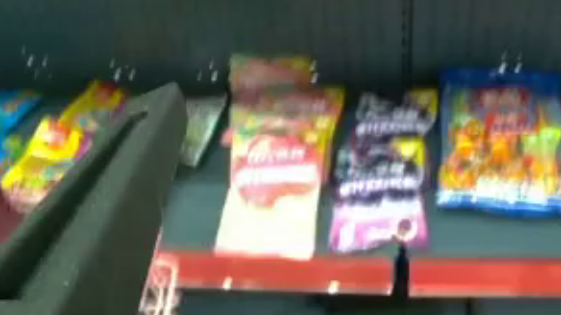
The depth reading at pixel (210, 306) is 1.121 m.
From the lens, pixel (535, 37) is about 0.784 m away.
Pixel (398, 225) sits 0.687 m from the camera.
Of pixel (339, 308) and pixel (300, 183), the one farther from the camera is pixel (339, 308).
